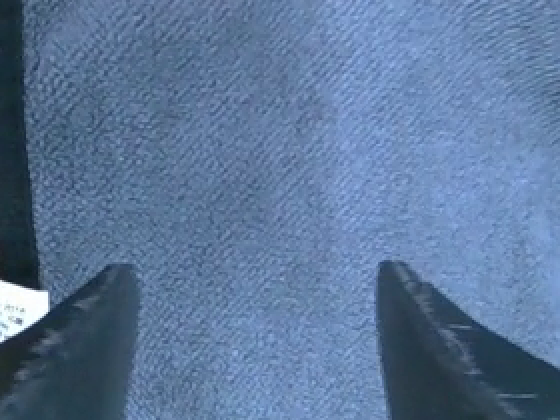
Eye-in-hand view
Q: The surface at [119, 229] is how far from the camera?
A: Roughly 17.2 centimeters.
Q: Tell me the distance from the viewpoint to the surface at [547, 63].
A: Approximately 19.3 centimeters.
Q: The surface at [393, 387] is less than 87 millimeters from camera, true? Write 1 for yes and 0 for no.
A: 0
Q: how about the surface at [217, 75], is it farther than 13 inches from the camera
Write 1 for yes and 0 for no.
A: 0
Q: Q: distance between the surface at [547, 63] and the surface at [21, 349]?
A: That's roughly 14.7 centimeters.
